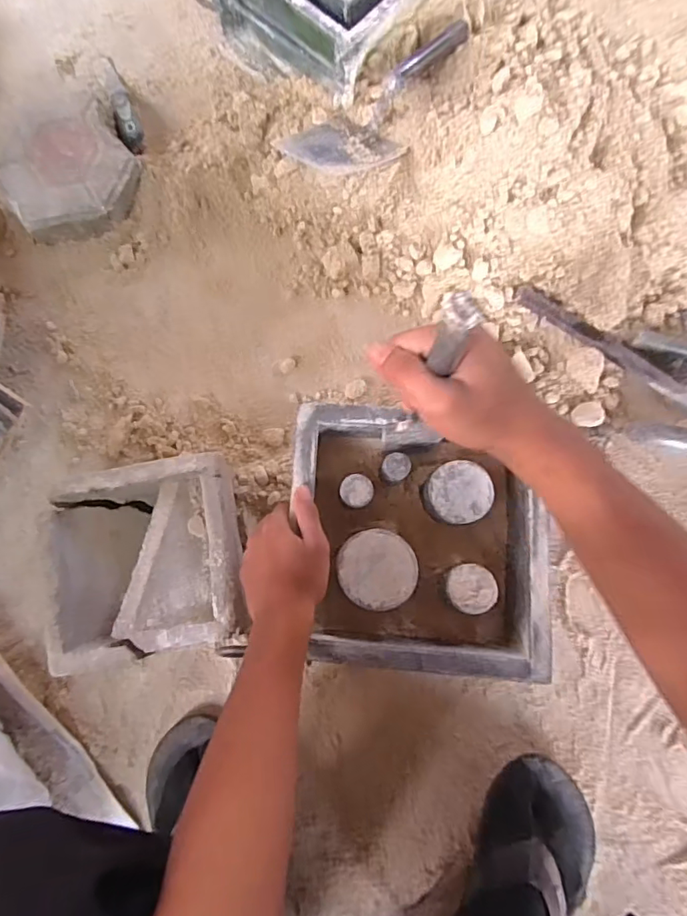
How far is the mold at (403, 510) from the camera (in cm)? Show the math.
Edges: (401, 409), (401, 669)
Real size ~ 26.1 cm
Size in the image = 669 - 409 = 260 px
Focal length ~ 520 px
Distance = focal length * real size / size in the image = 520 * 26.1 / 260 = 52.2 cm
